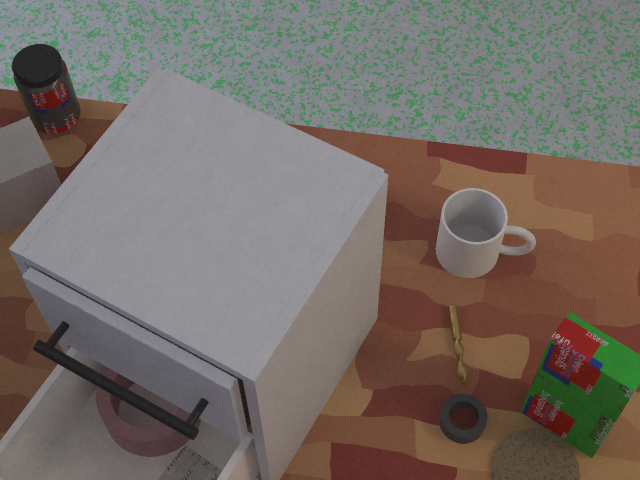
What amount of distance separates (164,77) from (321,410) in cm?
39.5

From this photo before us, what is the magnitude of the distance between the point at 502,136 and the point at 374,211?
4.935 ft

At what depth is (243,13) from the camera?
2.605 metres

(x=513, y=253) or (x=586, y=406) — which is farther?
(x=513, y=253)

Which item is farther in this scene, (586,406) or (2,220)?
(2,220)

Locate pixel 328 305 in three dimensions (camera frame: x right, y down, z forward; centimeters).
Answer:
(0.8, 5.9, 96.8)

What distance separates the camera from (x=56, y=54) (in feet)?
4.161

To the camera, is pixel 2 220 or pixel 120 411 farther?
pixel 2 220

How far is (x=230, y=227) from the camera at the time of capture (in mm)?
928

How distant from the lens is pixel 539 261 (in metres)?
1.241

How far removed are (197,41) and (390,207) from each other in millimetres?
1406

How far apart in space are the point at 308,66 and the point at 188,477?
1.567 meters

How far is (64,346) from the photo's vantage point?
3.560 feet

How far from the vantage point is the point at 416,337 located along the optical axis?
3.919 feet

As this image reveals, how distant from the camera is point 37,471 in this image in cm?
110.6

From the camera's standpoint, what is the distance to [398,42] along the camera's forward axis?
2.554 m

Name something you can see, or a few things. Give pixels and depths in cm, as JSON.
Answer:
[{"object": "mug", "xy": [476, 225], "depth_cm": 126.1}]

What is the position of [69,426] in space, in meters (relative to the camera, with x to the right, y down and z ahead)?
(-0.265, 0.197, 1.131)
